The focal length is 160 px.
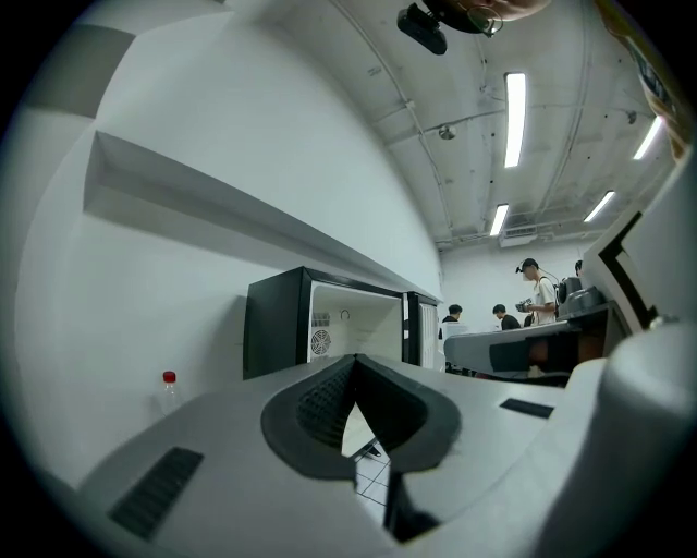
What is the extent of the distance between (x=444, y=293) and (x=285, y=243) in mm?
4342

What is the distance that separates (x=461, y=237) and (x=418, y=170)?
2.450m

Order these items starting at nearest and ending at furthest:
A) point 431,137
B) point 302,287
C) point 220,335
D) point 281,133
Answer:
1. point 302,287
2. point 220,335
3. point 281,133
4. point 431,137

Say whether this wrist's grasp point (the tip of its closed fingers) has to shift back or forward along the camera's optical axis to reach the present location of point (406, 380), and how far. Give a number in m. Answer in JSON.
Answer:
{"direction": "back", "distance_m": 0.038}

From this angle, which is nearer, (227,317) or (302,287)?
(302,287)

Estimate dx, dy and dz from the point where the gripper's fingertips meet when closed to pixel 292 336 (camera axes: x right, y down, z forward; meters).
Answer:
(-0.105, 0.047, 0.151)

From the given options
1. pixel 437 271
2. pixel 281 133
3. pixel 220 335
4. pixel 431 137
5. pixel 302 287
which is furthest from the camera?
pixel 437 271

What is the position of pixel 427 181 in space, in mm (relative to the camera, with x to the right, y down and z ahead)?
(1163, -1435, 2128)

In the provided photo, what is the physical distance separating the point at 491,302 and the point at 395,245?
148.85 inches

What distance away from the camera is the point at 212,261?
0.422 metres

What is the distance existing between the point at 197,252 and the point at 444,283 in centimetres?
470.3

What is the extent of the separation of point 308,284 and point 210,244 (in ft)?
1.318

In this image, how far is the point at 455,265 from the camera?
395.9cm

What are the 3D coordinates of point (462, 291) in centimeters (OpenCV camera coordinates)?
(288.4, 37.1, 373.0)

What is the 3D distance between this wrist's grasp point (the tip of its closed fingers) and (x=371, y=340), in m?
0.510

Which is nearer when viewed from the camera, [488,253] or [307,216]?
[307,216]

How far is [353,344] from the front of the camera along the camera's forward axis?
0.621 m

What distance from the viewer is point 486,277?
136.40 inches

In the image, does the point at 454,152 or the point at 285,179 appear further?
the point at 454,152

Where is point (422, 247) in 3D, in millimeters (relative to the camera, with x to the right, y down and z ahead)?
(1043, -422, 2243)

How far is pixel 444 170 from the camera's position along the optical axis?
80.00 inches

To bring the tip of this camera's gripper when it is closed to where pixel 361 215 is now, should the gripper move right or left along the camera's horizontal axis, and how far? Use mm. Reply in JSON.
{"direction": "right", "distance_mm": 56}

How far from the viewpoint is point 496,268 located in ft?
11.031

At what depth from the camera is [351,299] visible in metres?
0.456

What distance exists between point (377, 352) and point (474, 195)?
11.014ft

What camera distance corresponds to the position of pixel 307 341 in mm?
263

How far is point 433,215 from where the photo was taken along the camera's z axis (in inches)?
113.04
